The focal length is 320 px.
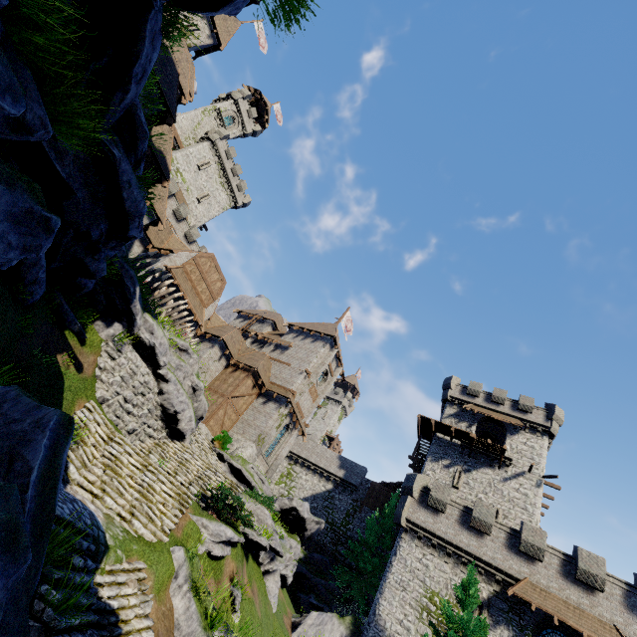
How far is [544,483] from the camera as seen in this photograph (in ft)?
97.1

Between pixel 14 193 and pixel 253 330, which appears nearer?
pixel 14 193

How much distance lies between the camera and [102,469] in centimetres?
1090

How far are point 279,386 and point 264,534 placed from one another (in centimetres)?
1704

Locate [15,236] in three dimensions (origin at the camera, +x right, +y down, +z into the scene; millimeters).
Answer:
(-4356, -1180, 4578)

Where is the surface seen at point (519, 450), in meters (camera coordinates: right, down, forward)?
(19.75, 12.98, 31.36)

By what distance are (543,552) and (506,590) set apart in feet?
11.1

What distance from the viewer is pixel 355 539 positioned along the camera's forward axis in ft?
115

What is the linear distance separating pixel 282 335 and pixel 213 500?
2558 centimetres

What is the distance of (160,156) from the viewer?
19078mm

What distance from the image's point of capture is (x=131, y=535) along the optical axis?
9.55 meters

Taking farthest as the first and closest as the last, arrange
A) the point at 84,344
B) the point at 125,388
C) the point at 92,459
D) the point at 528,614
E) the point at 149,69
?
the point at 528,614, the point at 125,388, the point at 84,344, the point at 92,459, the point at 149,69

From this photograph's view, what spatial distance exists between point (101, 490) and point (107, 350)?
5.62 metres

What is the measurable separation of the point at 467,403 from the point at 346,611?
75.6 ft

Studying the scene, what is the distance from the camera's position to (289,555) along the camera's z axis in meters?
19.9

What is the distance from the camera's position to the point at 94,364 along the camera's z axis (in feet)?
42.3

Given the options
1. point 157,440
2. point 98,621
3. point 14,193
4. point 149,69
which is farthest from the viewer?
point 157,440

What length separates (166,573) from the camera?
9.53 m

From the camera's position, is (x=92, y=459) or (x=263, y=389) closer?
(x=92, y=459)

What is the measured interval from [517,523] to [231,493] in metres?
26.0

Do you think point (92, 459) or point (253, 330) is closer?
point (92, 459)

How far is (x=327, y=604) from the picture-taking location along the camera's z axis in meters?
27.8

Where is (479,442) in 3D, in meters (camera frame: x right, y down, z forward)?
(15.91, 12.27, 31.53)
